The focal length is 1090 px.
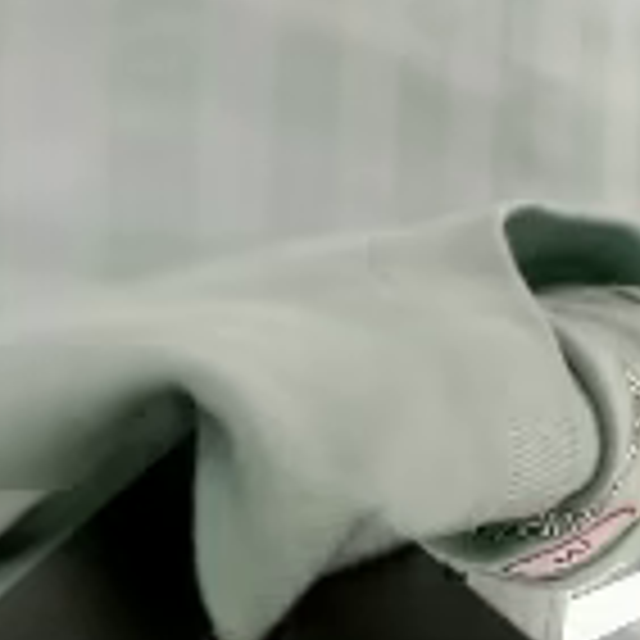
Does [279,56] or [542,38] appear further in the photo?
[542,38]

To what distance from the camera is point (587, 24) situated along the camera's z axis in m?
0.57

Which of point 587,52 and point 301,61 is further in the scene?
point 587,52

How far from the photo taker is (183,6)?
354 mm

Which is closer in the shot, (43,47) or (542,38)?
(43,47)

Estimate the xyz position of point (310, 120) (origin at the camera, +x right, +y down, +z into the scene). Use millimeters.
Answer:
(-3, -75, 406)

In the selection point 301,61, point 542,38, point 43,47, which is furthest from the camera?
point 542,38

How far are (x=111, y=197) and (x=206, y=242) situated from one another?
4.3 centimetres

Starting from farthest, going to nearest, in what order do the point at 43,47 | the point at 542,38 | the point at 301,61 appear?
the point at 542,38
the point at 301,61
the point at 43,47

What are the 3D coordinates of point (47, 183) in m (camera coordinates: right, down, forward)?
(-0.080, -0.040, 0.316)

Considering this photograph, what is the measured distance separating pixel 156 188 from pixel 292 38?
0.09m

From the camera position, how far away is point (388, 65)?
17.32 inches

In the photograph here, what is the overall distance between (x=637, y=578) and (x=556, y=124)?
267 mm

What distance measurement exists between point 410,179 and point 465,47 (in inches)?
2.87

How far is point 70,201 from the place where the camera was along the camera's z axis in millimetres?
323

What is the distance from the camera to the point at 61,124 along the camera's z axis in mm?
319

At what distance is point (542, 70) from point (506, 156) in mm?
57

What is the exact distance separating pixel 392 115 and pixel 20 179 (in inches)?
7.16

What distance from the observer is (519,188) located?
20.41 inches

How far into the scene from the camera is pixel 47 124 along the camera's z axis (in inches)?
12.40

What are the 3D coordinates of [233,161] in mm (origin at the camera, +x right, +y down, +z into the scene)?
(-30, -55, 375)

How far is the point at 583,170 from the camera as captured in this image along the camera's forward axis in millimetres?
566

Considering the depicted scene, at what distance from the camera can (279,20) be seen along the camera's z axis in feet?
1.28
